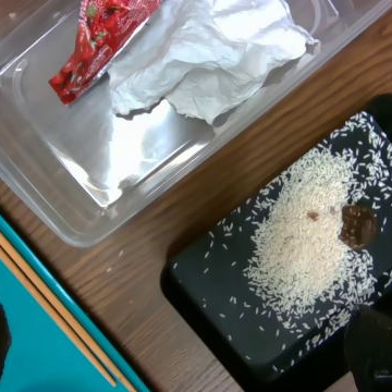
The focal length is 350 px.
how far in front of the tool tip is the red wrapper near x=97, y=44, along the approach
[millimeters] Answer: Around 241 millimeters forward.
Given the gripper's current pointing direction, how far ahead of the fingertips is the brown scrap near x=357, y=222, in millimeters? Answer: 231 millimeters ahead.
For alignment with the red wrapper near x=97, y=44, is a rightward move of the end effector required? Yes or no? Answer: No.
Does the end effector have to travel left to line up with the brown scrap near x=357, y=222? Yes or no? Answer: No.
